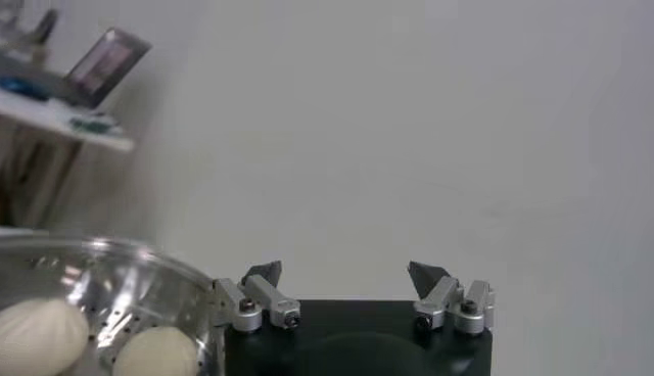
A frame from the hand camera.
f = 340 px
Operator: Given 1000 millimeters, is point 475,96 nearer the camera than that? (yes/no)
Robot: Yes.
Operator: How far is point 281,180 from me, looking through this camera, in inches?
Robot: 26 inches.
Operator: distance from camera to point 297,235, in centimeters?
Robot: 61 centimeters.
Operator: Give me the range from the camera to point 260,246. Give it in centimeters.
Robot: 66 centimeters.
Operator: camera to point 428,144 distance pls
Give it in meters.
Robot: 0.49 meters.
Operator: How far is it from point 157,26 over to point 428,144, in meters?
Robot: 1.14 meters.
